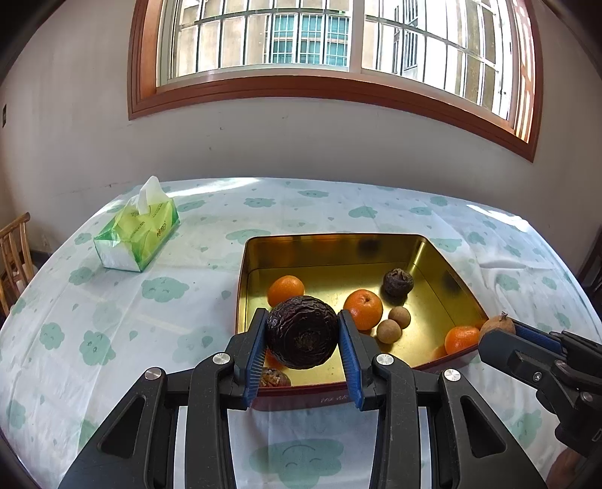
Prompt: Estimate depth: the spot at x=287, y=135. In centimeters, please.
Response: 60.0 centimeters

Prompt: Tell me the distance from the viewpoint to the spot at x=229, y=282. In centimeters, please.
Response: 26.7 centimeters

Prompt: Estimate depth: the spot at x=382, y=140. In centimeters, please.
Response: 58.7 centimeters

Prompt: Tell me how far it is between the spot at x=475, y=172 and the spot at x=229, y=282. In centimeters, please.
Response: 82.4 centimeters

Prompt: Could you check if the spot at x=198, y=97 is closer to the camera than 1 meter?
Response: yes

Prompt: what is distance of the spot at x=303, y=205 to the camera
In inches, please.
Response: 17.5 inches

